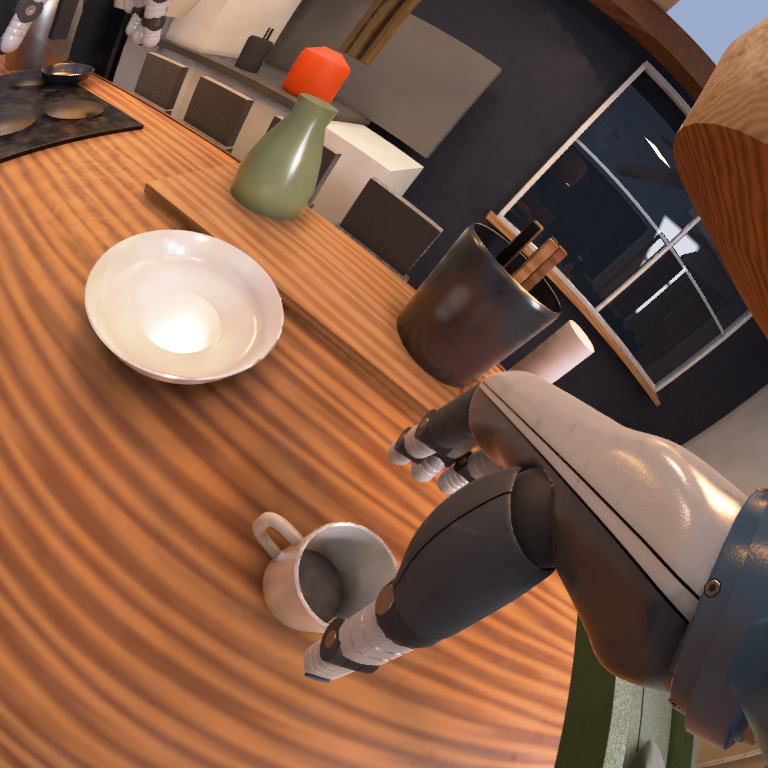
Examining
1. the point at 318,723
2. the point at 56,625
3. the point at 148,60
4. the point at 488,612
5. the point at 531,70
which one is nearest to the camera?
the point at 488,612

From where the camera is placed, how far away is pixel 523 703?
33.3 centimetres

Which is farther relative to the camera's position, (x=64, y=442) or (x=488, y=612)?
(x=64, y=442)

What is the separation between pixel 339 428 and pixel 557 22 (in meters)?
2.654

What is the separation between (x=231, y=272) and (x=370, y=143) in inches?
63.04

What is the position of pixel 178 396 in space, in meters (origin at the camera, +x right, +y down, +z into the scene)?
(-0.218, 0.013, 0.345)

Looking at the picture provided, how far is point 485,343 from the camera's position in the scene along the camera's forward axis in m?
0.519

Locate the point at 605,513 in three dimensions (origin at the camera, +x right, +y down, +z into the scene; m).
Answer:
(0.051, 0.030, 0.070)

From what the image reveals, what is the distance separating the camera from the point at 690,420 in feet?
7.907

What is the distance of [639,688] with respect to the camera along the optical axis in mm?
943

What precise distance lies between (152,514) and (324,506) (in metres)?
0.180

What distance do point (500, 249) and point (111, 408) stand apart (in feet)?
2.063

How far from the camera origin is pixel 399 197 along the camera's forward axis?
3.870 feet

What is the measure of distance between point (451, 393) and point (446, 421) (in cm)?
39.9

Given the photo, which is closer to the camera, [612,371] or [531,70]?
[531,70]

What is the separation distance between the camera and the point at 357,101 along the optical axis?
1.803 m

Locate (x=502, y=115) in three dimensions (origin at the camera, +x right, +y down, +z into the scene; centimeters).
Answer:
(74.4, -168.7, 177.5)

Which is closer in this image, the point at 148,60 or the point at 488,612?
the point at 488,612

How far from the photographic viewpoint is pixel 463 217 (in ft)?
7.439

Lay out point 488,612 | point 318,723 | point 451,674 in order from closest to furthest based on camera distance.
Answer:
point 488,612, point 318,723, point 451,674

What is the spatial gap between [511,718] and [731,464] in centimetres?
310.8

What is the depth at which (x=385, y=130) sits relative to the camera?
81.26 inches

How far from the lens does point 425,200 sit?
2282mm
